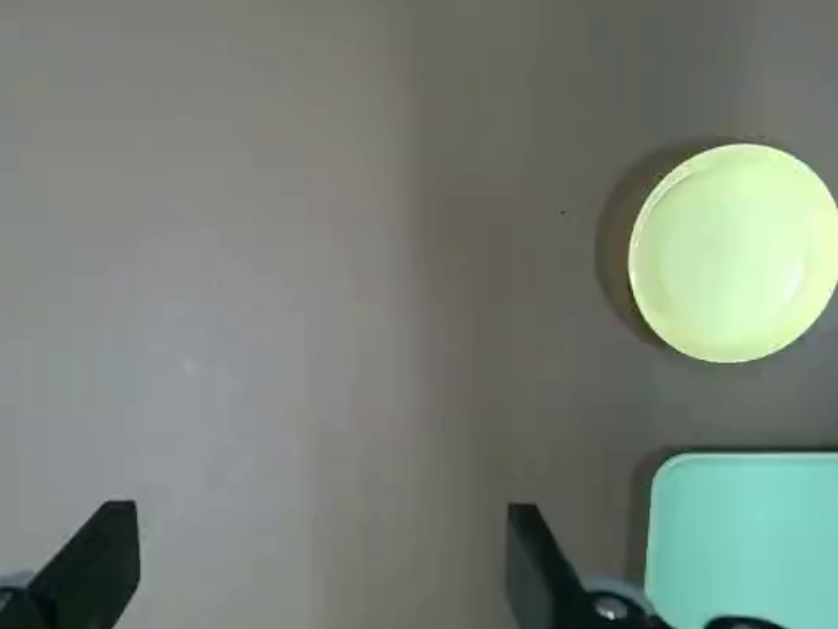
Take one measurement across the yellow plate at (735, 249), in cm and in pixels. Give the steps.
True size ≈ 18.8 cm
Edge pixels: (735, 144), (735, 363)
Size in the image = 363 − 144 = 219 px
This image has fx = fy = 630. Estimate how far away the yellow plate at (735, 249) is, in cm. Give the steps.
Depth = focal length × true size / size in the image = 630 × 18.8 / 219 = 54.1 cm
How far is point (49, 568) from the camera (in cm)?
11.0
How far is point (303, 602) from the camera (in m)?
0.578
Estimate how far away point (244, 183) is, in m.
0.531
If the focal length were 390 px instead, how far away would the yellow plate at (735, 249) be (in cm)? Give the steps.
Depth = focal length × true size / size in the image = 390 × 18.8 / 219 = 33.5 cm
